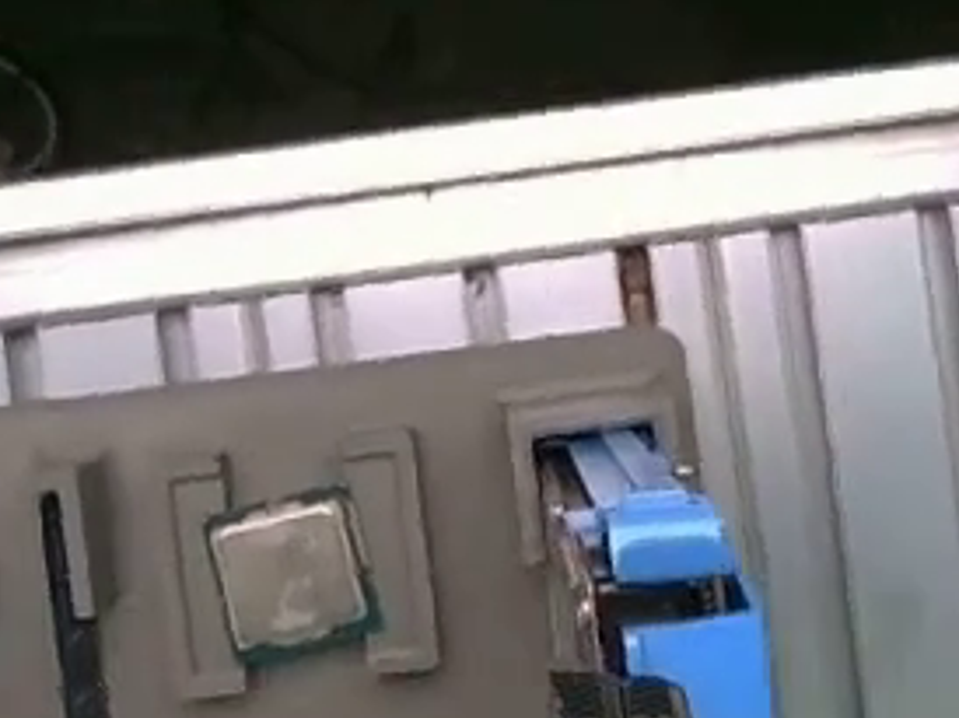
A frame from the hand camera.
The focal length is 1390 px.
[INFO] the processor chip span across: 3.6 centimeters.
